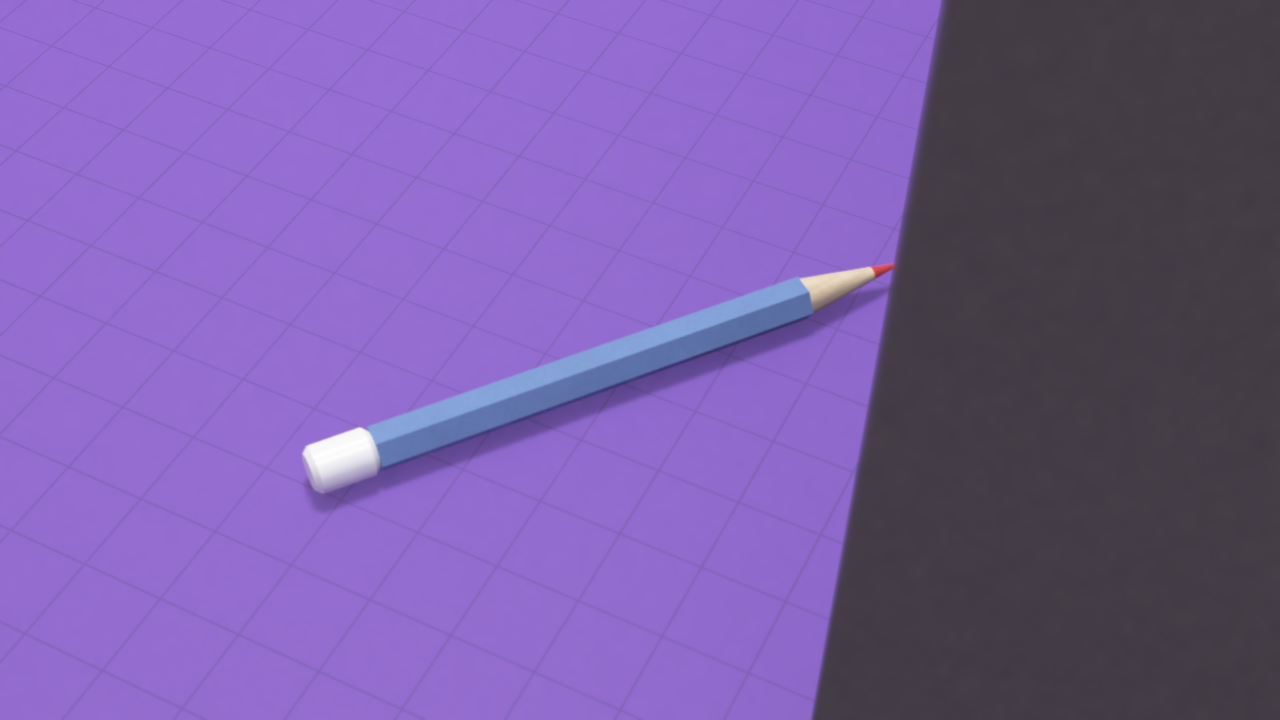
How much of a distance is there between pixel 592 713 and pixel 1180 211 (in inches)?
5.99

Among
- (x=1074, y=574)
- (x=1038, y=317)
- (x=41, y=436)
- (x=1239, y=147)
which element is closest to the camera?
(x=1239, y=147)

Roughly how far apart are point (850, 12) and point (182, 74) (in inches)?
5.58

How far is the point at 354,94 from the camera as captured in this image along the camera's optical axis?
36.2 cm

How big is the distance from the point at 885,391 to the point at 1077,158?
0.116 feet

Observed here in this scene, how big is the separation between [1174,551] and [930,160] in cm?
4.8

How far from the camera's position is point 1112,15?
12.9cm

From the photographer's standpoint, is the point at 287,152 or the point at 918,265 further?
the point at 287,152

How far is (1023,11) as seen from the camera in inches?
5.21

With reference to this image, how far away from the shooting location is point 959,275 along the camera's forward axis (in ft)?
0.50

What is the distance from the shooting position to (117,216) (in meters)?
0.34

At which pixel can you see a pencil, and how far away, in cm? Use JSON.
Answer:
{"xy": [573, 378], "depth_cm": 30.2}

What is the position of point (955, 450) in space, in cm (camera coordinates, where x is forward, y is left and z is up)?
(16.9, -3.0, -0.9)

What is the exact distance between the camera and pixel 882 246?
0.34 meters

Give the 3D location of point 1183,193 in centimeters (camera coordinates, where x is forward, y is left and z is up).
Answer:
(13.8, -4.2, 1.3)

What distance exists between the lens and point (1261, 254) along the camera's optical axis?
0.454 feet

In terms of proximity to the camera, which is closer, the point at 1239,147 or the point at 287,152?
the point at 1239,147

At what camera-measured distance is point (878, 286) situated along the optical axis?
329 millimetres
